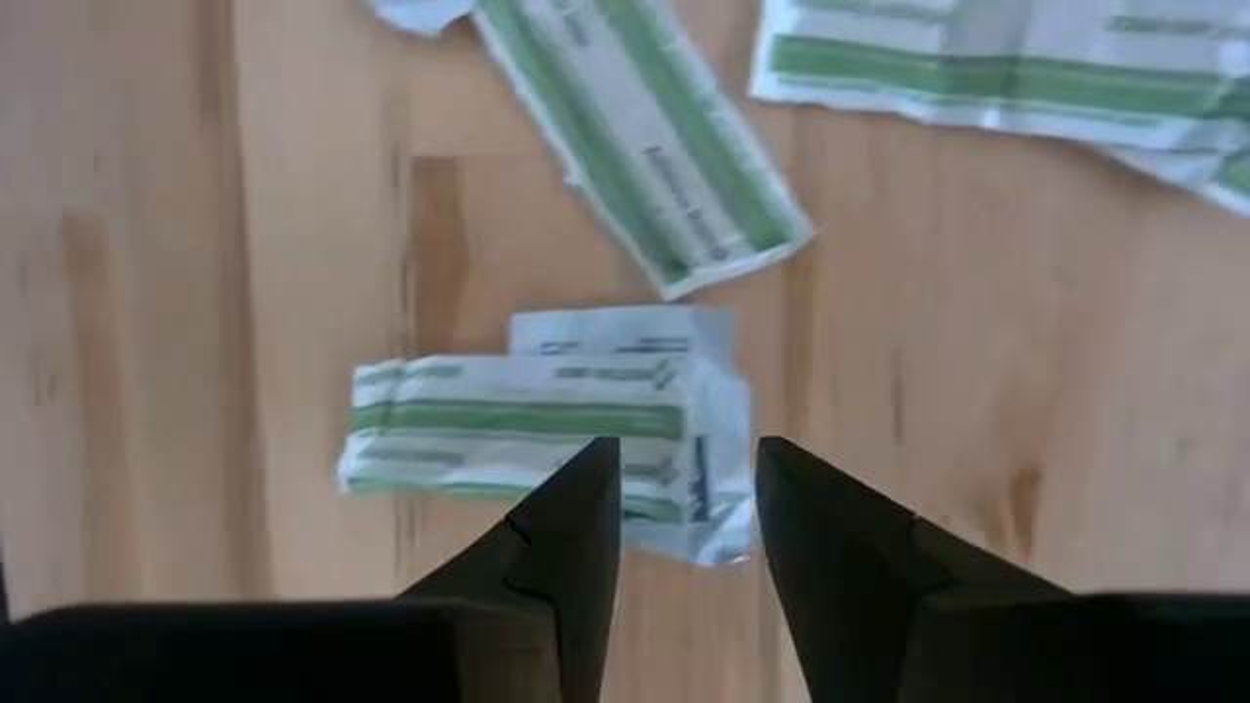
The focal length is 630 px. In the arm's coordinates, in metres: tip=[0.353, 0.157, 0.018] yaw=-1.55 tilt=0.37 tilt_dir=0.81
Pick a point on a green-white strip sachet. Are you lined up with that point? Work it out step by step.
Green-white strip sachet: pixel (518, 418)
Spot straight below the gripper: (715, 433)
Offset right in the picture ≈ -0.043 m
Offset up in the picture ≈ 0.001 m
Picture right, in the arm's axes = (cos(yaw), sin(yaw)) = (cos(-1.55), sin(-1.55)) = (0.021, -1.000)
Picture up, in the arm's axes = (-sin(yaw), cos(yaw)) = (1.000, 0.021)
Move = offset right × picture right + offset up × picture up = -0.043 × (0.021, -1.000) + 0.001 × (1.000, 0.021) = (0.000, 0.043) m
Target = tip + move = (0.353, 0.157) + (0.000, 0.043) = (0.353, 0.200) m
Length of the move = √(0.000² + 0.043²) = 0.043 m
Lined up (within 0.02 m)? 0.043 ≥ 0.02, so no
